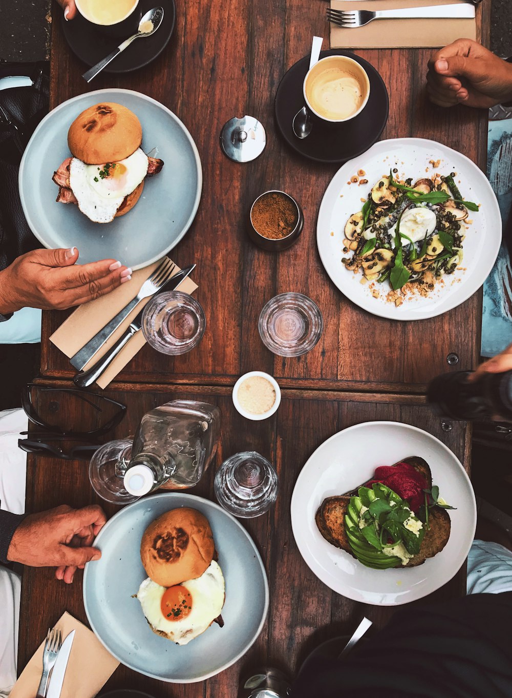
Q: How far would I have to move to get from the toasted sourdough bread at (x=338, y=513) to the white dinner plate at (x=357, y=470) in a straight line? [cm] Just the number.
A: 6.6
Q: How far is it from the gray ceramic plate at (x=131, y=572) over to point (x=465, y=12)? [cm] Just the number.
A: 91.1
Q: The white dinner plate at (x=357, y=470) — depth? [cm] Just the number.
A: 78.7
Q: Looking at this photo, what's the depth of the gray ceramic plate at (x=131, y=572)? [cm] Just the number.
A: 79.8
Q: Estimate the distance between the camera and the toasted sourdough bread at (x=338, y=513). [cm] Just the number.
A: 76.0
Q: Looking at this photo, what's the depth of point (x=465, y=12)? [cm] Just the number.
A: 76.4
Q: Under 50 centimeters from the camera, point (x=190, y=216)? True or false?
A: false
